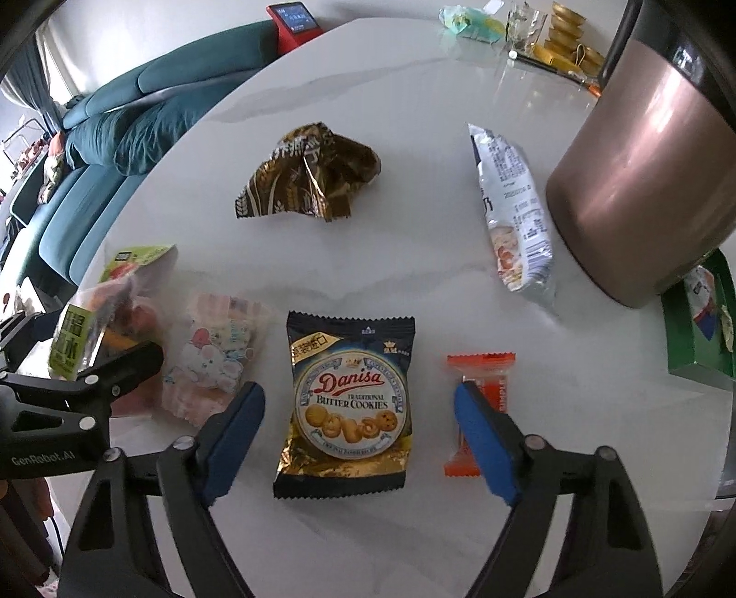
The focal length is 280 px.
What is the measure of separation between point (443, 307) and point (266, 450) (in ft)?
0.398

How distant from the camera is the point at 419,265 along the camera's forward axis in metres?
0.160

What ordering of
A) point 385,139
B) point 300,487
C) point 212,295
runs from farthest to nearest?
point 385,139, point 212,295, point 300,487

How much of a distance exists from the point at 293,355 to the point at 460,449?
0.089 m

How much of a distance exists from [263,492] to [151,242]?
0.646 feet

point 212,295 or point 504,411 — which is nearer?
point 504,411

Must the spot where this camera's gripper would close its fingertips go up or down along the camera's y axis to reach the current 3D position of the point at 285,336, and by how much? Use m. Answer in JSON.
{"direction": "up", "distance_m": 0.021}

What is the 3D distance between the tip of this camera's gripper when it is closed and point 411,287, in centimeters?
6.1

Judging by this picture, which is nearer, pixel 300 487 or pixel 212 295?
pixel 300 487

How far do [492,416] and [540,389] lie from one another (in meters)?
0.077

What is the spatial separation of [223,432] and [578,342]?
0.194m

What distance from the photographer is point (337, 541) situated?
106 mm

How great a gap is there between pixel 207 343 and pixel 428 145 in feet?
0.703

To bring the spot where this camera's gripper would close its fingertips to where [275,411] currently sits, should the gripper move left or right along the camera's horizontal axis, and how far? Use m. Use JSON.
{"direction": "left", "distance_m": 0.044}

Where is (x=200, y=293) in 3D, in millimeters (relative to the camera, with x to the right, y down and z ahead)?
(-92, -8, 144)

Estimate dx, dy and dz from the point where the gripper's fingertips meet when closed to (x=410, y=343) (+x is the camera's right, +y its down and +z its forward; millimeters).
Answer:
(23, -19, 2)

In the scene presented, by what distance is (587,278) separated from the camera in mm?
154

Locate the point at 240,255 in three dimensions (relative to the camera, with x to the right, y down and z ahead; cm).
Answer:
(-7.6, -3.3, 16.6)

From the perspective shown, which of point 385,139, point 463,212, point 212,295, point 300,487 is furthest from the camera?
point 385,139

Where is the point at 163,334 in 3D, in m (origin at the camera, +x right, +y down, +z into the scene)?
(-0.117, 0.016, 0.139)

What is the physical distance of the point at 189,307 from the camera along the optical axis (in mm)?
142

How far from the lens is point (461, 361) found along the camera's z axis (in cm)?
13.2

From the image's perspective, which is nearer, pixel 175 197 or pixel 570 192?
pixel 570 192

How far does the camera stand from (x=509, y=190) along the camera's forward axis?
0.154 meters

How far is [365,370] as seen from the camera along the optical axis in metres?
0.121

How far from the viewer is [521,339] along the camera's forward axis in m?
0.142

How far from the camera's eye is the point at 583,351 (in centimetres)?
13.7
